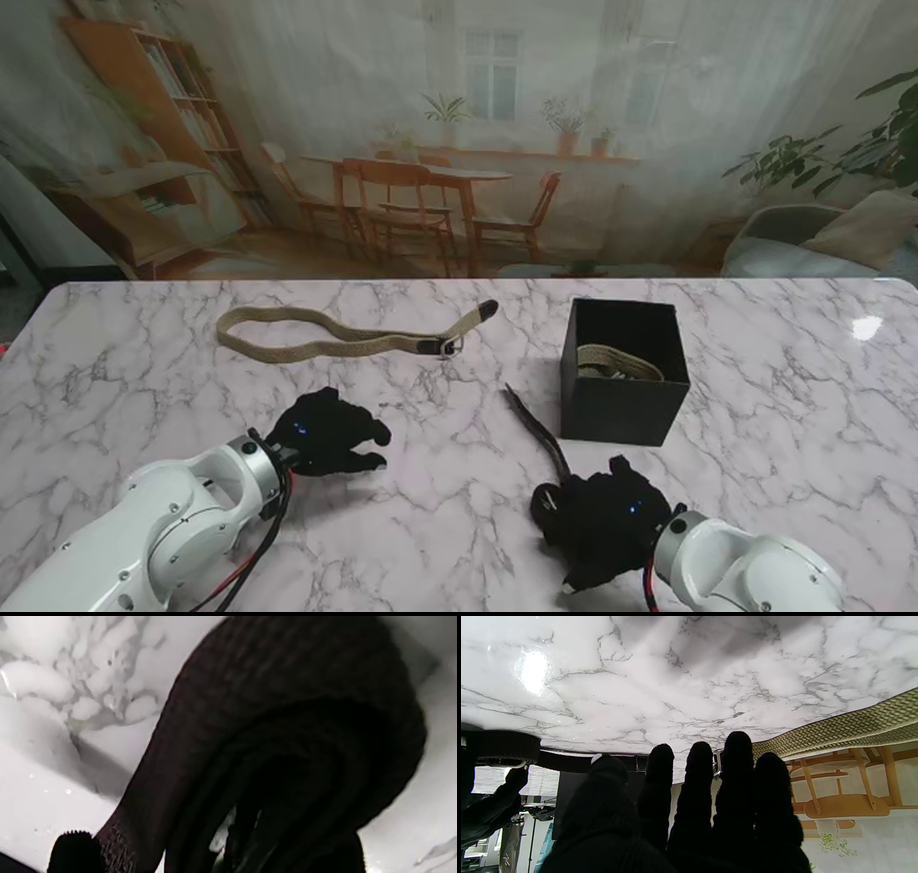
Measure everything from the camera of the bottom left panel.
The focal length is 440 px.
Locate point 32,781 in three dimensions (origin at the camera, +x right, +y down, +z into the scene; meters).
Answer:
(-0.077, 0.014, 0.166)

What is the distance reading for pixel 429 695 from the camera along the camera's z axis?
0.13 m

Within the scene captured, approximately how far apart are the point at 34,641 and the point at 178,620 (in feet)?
0.13

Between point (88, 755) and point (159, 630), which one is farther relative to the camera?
point (88, 755)

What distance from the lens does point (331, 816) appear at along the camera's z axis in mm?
113

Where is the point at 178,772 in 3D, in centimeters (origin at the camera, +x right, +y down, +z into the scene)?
(-1.3, 0.7, 11.2)

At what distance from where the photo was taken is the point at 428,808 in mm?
164

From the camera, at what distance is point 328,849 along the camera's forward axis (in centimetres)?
12.2

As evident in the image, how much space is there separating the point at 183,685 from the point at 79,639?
3.2cm

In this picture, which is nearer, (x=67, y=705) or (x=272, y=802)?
(x=272, y=802)

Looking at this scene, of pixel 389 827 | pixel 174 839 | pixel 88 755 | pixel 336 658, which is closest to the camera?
pixel 336 658

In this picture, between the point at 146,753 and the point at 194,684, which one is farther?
the point at 146,753

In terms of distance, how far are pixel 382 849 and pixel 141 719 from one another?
113mm

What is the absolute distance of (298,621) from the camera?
99 millimetres

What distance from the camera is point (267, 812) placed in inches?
4.55

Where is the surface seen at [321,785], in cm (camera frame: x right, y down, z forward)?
(2.2, 1.0, 10.9)

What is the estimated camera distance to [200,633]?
0.370 feet

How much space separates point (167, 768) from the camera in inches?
4.58

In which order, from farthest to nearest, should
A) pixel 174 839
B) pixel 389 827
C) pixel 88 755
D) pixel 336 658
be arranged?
pixel 389 827
pixel 88 755
pixel 174 839
pixel 336 658

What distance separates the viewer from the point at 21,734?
0.483ft

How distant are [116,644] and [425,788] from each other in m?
0.11

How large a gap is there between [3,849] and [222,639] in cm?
17.3
